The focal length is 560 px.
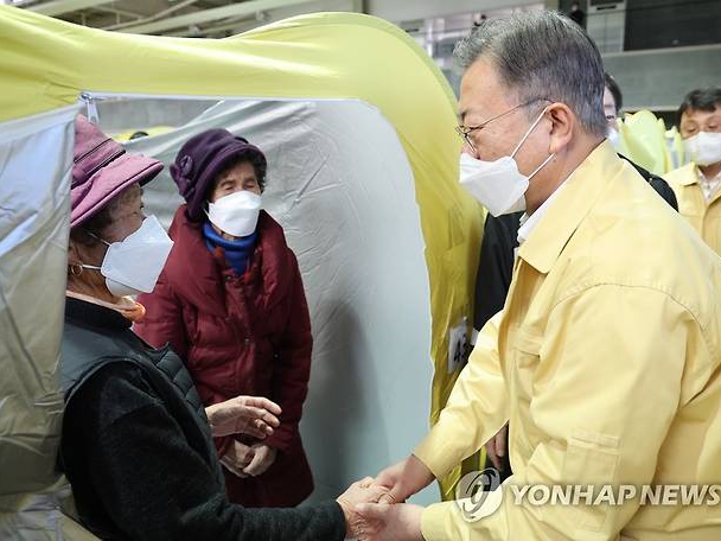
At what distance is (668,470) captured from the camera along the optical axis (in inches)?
31.1

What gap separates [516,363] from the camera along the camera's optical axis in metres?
0.92

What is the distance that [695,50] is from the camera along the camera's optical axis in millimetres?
5150

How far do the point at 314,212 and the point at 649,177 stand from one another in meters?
1.22

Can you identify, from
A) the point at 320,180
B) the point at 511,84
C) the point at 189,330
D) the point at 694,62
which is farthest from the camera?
the point at 694,62

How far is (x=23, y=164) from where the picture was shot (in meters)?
0.69

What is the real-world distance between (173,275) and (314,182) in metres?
0.78

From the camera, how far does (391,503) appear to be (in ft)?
3.86

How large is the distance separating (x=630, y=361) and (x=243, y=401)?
0.89 m

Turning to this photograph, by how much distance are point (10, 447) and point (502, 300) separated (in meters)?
1.39

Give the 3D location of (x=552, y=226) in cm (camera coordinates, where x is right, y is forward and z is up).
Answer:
(29, 85, 7)

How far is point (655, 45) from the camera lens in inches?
211

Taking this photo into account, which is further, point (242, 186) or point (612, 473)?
point (242, 186)

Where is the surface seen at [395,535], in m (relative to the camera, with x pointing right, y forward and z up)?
(0.06, 1.04, -0.49)

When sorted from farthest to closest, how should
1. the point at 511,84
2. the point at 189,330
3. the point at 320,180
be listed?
the point at 320,180 → the point at 189,330 → the point at 511,84

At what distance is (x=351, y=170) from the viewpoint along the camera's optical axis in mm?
2066

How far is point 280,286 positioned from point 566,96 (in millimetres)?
1001

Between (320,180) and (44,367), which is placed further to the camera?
(320,180)

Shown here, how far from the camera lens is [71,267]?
0.89 metres

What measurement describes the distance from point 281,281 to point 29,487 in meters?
1.00

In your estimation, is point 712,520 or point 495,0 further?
point 495,0

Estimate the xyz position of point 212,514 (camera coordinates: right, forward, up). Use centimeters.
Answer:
(-23, 85, -38)

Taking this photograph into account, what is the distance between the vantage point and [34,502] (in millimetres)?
709
